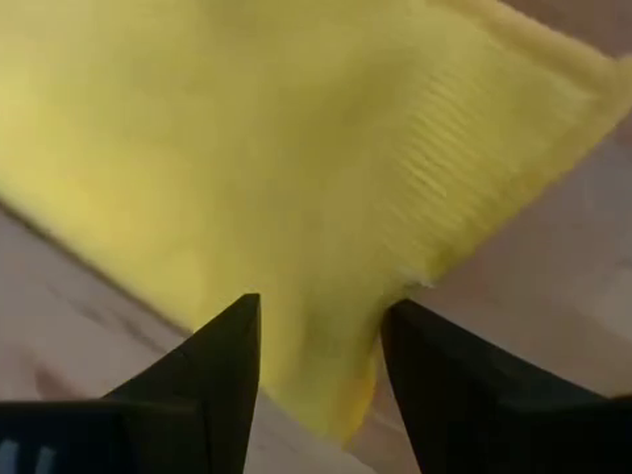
- nearer of the spot at pixel 204,171 and the spot at pixel 412,371: The spot at pixel 412,371
- the cloth @ 316,157 depth value: 13 centimetres
- the spot at pixel 449,96 distance from lens: 12 centimetres
- nearer the camera, the spot at pixel 512,138 or the spot at pixel 63,256: The spot at pixel 512,138
- the spot at pixel 192,58 depth estimate: 14 centimetres
